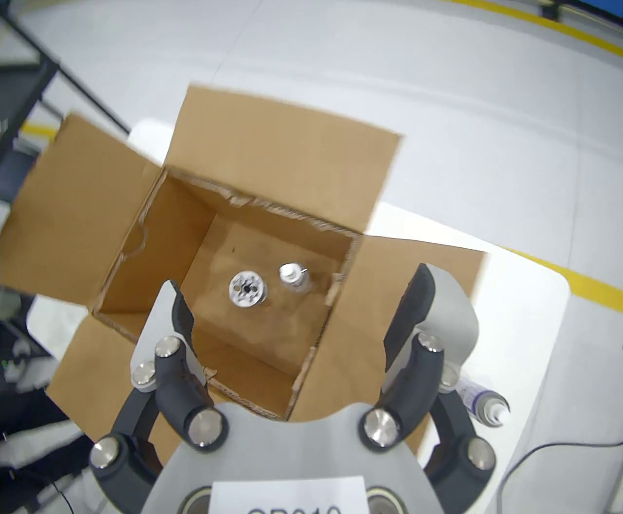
Operator: How far does the camera sit from the spot at pixel <399, 26>?
a. 1313 millimeters b. 161 millimeters c. 324 millimeters d. 652 millimeters
Robot: a
Operator: delta depth the spot at pixel <210, 220> vs the spot at pixel <432, 396>?
a. 418 millimeters b. 858 millimeters c. 204 millimeters
Robot: a
Operator: how much behind the small white bottle at <480, 402> is the spot at pixel <514, 103>
a. 813 millimeters b. 1222 millimeters c. 360 millimeters d. 541 millimeters
Robot: a
Operator: The spot at pixel <99, 501> closer than 2000 millimeters to the lens?
a. Yes b. No
Robot: a
Operator: Would you say the spot at pixel <375, 325> lies more than 100 millimeters from where the camera is?
a. Yes b. No
Robot: a
Operator: How far is the spot at pixel <272, 219> from where the picture was taken?
a. 75 millimeters b. 784 millimeters c. 165 millimeters d. 359 millimeters
Robot: d
